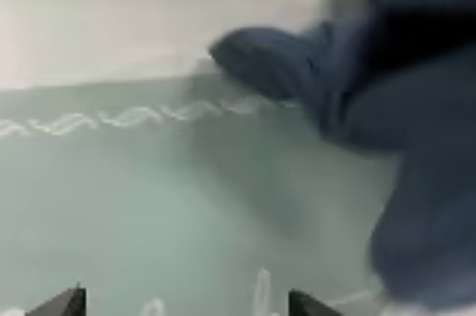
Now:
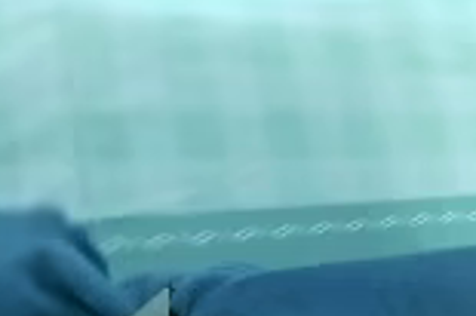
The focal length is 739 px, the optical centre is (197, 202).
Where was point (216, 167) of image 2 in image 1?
[199, 10]
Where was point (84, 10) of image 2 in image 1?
out of view
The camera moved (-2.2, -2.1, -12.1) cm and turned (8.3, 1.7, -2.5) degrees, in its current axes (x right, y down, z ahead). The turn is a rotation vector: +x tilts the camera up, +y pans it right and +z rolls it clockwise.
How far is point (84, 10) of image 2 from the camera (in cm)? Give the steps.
Match in image 1: out of view, so can't triangulate
Estimated depth ≈ 51.5 cm
